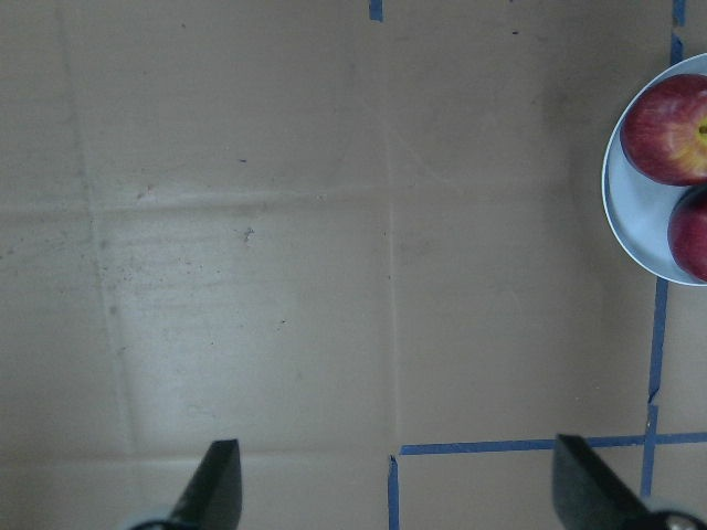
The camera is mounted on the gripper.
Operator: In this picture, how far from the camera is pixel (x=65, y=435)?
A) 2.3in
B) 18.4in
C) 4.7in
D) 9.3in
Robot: B) 18.4in
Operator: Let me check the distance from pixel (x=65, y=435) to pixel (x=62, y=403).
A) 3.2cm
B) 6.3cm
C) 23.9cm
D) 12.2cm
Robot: A) 3.2cm
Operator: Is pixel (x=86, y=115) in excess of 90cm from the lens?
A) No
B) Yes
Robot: A) No
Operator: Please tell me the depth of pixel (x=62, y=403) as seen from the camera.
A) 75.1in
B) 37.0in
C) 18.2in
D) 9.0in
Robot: C) 18.2in
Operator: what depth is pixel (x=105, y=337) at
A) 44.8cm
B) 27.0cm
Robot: A) 44.8cm
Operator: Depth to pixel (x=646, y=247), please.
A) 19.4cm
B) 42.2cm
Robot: B) 42.2cm
